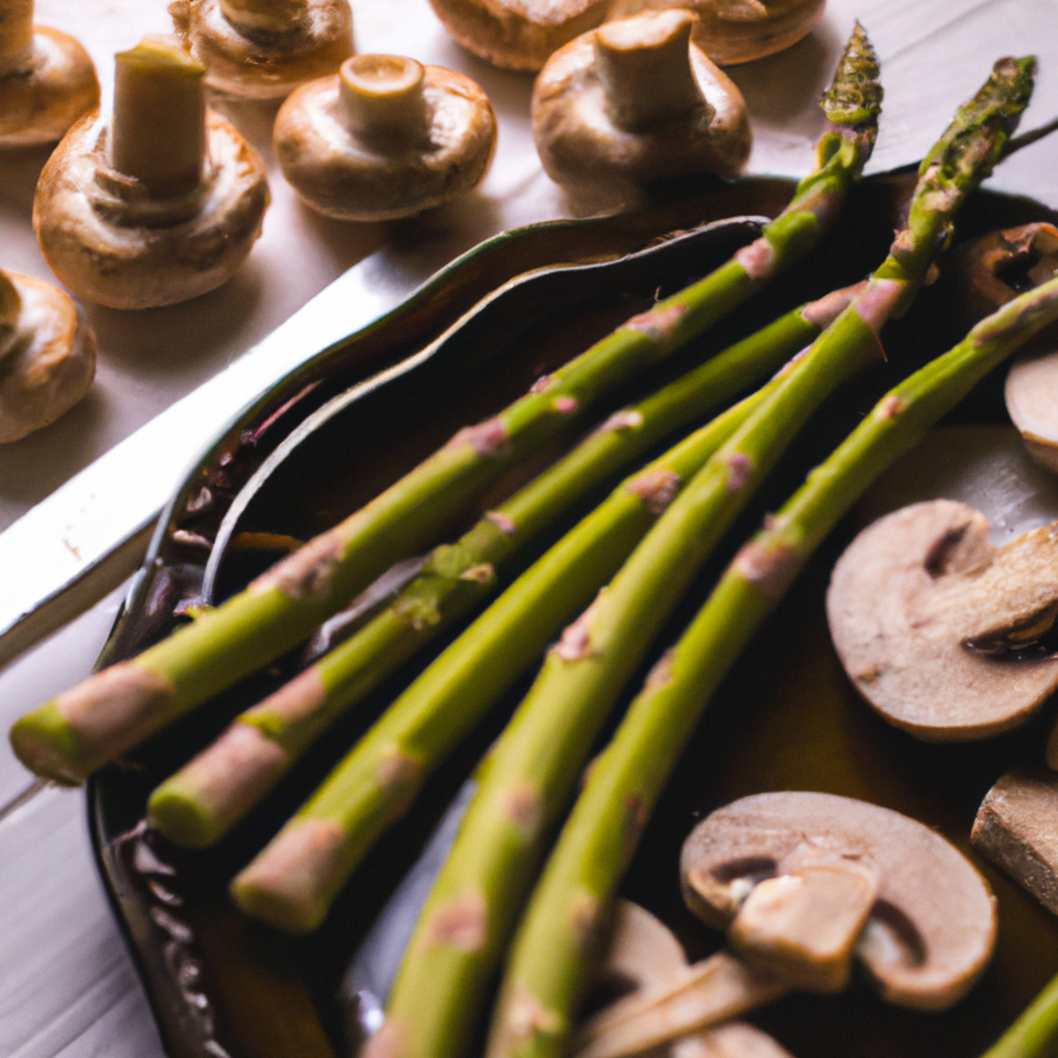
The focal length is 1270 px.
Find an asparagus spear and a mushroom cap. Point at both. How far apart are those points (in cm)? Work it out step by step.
Asparagus spear: pixel (450, 589), depth ≈ 18.3 cm
Mushroom cap: pixel (877, 840), depth ≈ 17.9 cm
Difference across the image ≈ 7.0 cm
Depth difference = 18.3 − 17.9 = 0.4 cm
Total distance = √(difference across the image² + depth difference²) = √(7.0² + 0.4²) = 7.0 cm
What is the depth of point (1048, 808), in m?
0.18
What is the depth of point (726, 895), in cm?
17.3
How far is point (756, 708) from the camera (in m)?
0.20
